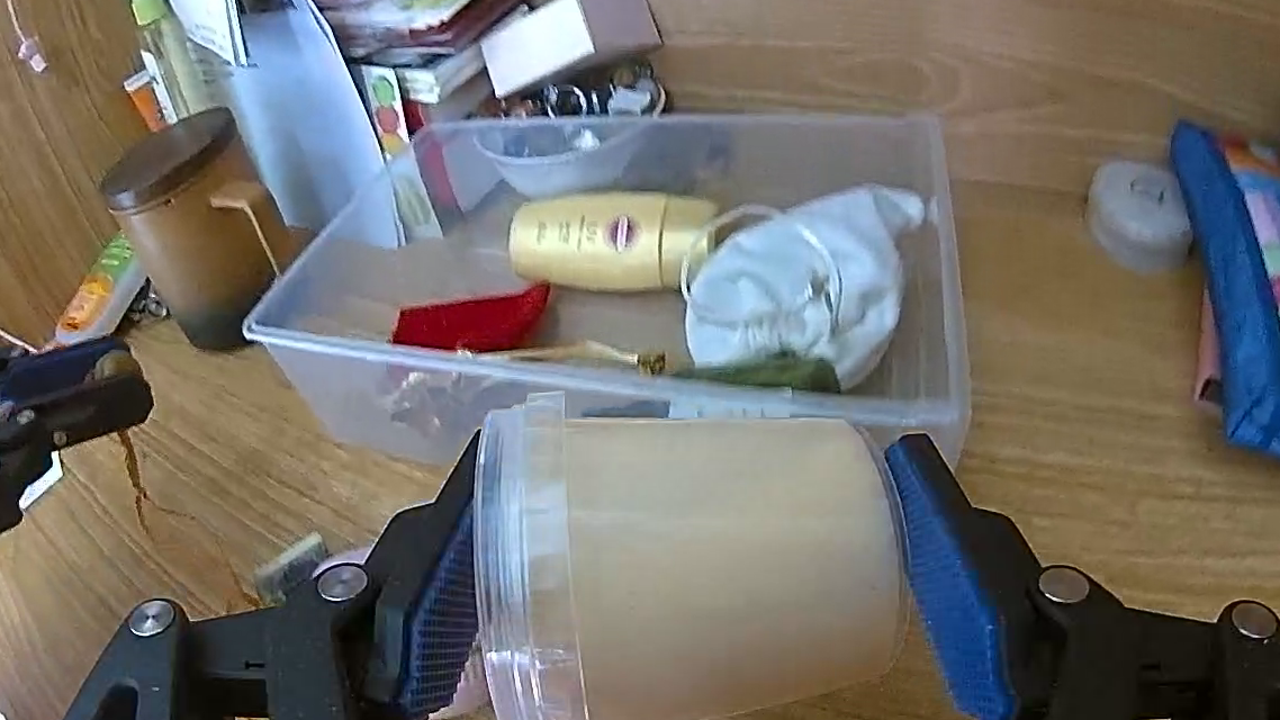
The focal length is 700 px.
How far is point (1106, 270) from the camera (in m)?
0.310
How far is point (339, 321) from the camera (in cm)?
28.2
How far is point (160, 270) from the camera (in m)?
0.289
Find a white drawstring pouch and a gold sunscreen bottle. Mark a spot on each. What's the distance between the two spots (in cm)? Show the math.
White drawstring pouch: pixel (811, 280), depth ≈ 25.0 cm
Gold sunscreen bottle: pixel (593, 240), depth ≈ 32.2 cm
Gap across the image ≈ 9.2 cm
Depth gap = 32.2 - 25.0 = 7.2 cm
Distance = sqrt(gap across the image^2 + depth gap^2) = sqrt(9.2^2 + 7.2^2) = 11.7 cm
